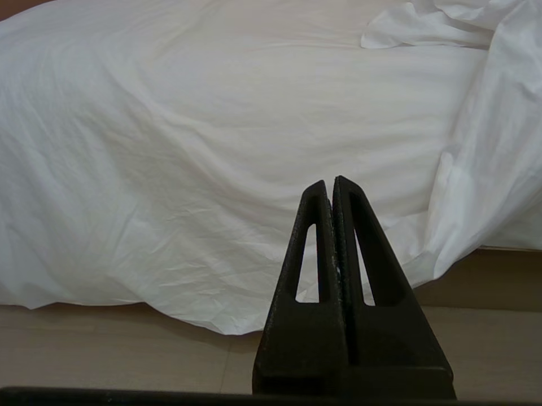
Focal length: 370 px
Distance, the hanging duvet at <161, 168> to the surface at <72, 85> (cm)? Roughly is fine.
18 cm
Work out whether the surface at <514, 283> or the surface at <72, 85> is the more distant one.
the surface at <514, 283>
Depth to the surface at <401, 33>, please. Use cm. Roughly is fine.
55 cm
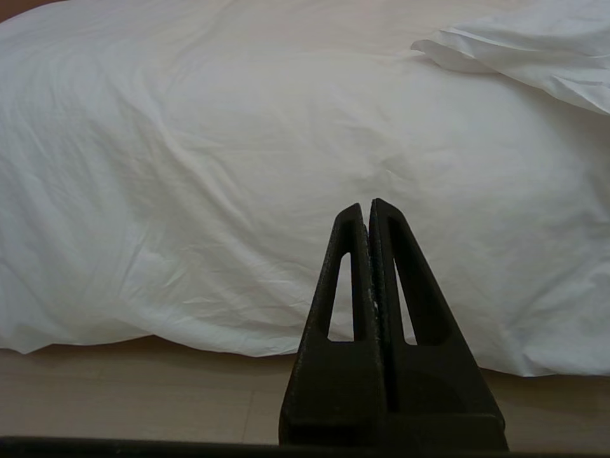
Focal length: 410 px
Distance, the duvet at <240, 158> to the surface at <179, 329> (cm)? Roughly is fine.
29 cm
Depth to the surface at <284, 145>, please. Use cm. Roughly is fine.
53 cm
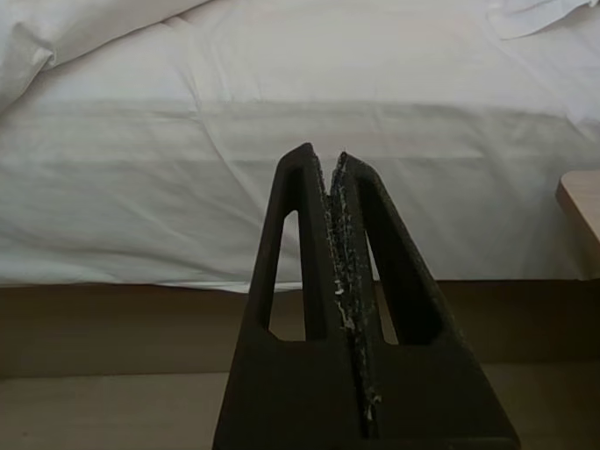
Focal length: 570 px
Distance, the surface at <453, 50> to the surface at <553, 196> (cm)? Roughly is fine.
18 cm
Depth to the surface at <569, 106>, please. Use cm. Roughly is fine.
54 cm
